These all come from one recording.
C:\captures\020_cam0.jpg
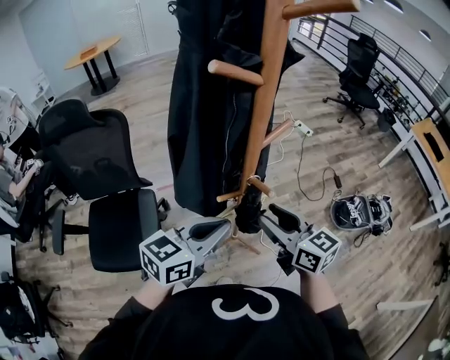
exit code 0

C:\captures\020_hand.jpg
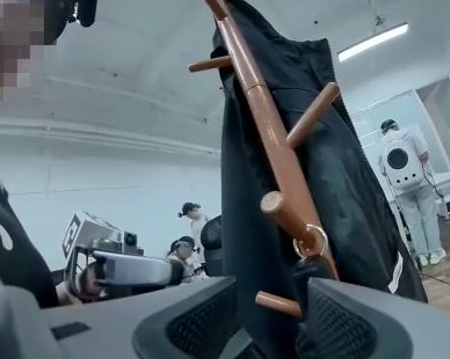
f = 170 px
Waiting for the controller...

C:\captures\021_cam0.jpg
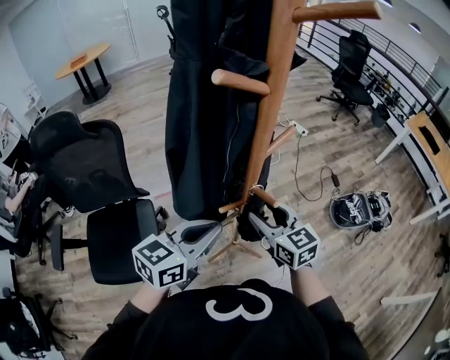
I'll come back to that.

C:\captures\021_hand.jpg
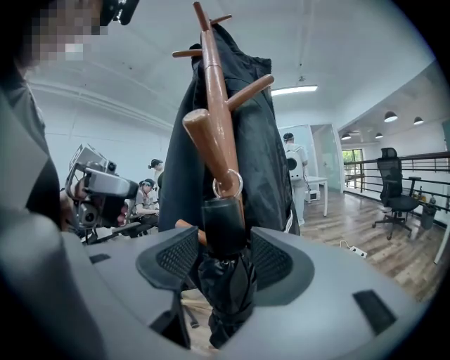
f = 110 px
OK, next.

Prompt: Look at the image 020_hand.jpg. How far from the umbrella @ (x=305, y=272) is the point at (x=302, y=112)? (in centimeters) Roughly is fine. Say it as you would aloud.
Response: twenty centimetres

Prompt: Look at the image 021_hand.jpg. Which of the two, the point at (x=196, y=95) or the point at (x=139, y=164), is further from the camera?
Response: the point at (x=139, y=164)

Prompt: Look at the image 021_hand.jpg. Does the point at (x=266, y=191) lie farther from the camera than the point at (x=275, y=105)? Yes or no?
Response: no

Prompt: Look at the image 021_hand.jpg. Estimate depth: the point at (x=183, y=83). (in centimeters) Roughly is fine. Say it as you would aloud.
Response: two hundred twenty-three centimetres

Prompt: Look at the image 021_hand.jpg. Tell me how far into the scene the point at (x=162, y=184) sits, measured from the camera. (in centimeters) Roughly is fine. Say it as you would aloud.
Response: twenty-two centimetres

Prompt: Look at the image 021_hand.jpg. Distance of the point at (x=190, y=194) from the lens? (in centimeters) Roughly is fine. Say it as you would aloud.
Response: twenty-two centimetres

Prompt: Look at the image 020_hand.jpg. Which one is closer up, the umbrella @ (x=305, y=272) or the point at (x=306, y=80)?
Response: the umbrella @ (x=305, y=272)

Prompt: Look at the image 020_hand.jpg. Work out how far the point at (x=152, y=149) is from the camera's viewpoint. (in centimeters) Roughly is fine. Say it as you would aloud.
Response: three hundred five centimetres

